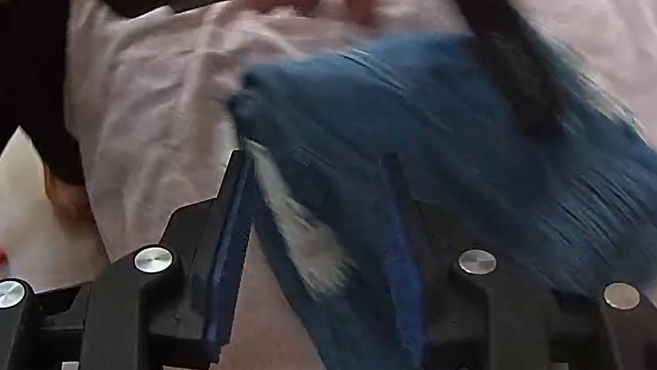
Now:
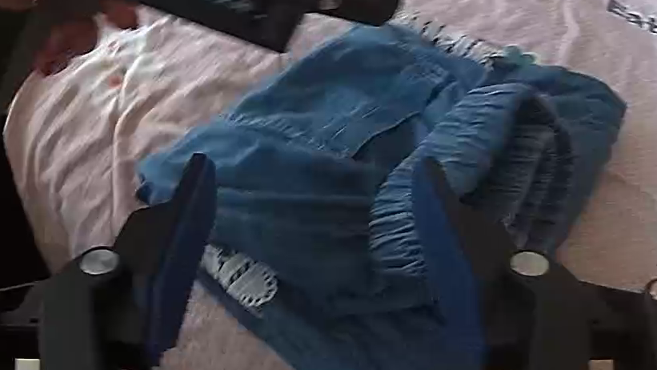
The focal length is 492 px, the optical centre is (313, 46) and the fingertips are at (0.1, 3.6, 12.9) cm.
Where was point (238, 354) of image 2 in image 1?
[264, 319]
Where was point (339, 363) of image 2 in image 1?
out of view
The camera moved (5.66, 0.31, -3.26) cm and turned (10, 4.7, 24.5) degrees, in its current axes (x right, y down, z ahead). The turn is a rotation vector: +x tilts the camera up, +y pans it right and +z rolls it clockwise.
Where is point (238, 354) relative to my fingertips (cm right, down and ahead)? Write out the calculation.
In image 1: (264, 319)
Lens distortion: too large to triangulate
Estimated depth ~ 19.4 cm
Right of the camera ~ -3.5 cm
Down from the camera ~ 14.3 cm
From the fingertips = (right, down, depth) - fingertips = (-3.5, 14.3, 19.4) - (0.1, 3.6, 12.9) = (-3.6, 10.7, 6.5) cm
If I closed now, would that point be between the fingertips? no
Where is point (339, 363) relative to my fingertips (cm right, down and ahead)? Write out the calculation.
In image 1: out of view, so can't triangulate
Estimated depth ~ 17.1 cm
Right of the camera ~ 1.1 cm
Down from the camera ~ 13.0 cm
From the fingertips = (right, down, depth) - fingertips = (1.1, 13.0, 17.1) - (0.1, 3.6, 12.9) = (1.0, 9.4, 4.2) cm
If I closed now, would that point be between the fingertips? no
